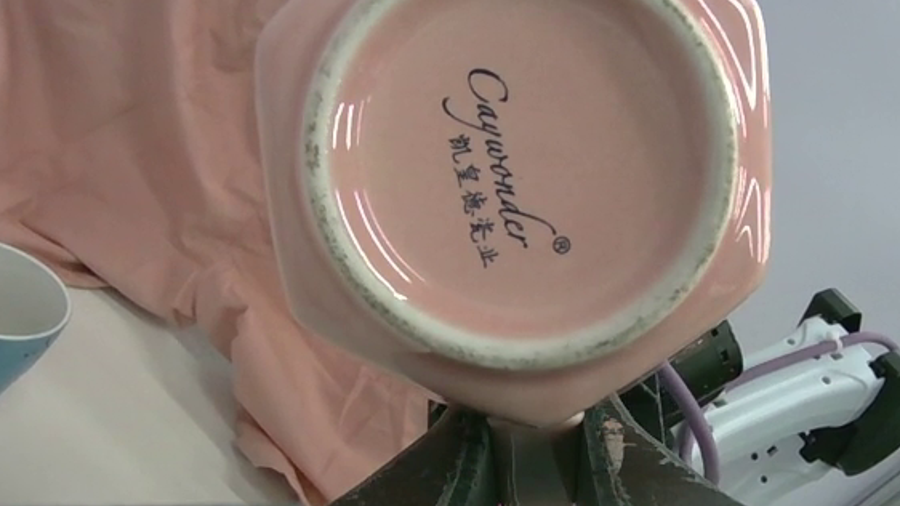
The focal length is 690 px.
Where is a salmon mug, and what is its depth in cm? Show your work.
Position in the image: (513, 95)
Edge pixels: (266, 176), (769, 176)
Apparent span = 769 - 266 = 503 px
True span: about 6.7 cm
Distance from the camera = focal length * true span / apparent span = 690 * 6.7 / 503 = 9.2 cm
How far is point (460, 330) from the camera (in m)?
0.09
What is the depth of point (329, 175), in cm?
8.8
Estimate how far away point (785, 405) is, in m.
0.42
